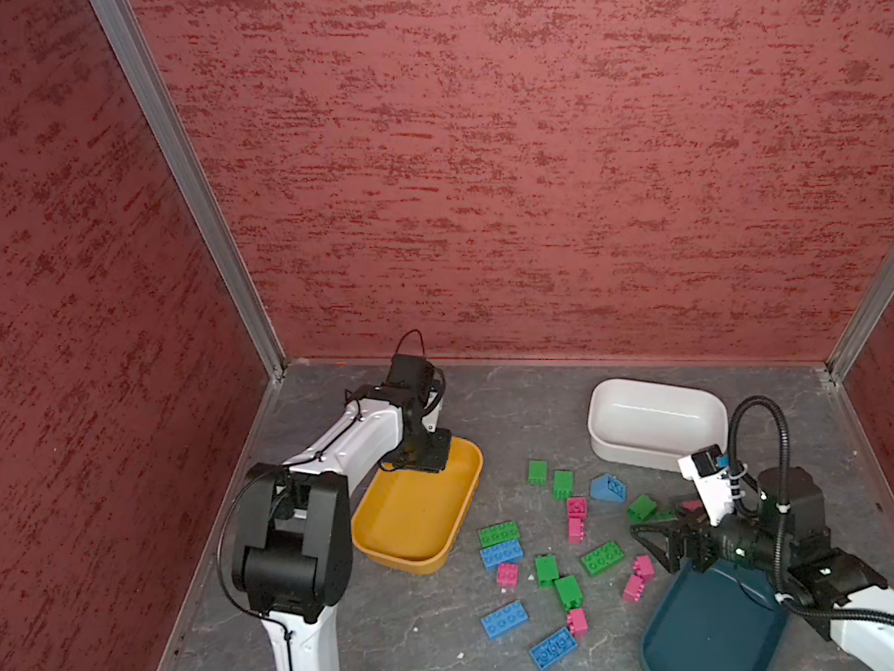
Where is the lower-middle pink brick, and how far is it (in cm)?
(577, 520), 97.6 cm
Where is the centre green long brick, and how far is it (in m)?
(607, 554), 0.946 m
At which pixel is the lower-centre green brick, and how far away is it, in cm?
(570, 598), 88.8 cm
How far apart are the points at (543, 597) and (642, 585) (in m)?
0.153
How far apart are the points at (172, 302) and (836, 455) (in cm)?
118.1
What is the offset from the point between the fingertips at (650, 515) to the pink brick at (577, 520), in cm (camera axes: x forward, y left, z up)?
16.7, 8.8, -3.5
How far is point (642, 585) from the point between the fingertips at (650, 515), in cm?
15.6
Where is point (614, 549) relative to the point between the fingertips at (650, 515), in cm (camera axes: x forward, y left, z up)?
14.5, 2.9, -7.8
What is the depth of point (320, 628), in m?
0.571
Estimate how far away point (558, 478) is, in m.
1.035
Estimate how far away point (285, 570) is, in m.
0.534
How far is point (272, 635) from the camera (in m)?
0.574
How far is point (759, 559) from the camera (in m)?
0.682
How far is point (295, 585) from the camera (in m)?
0.537
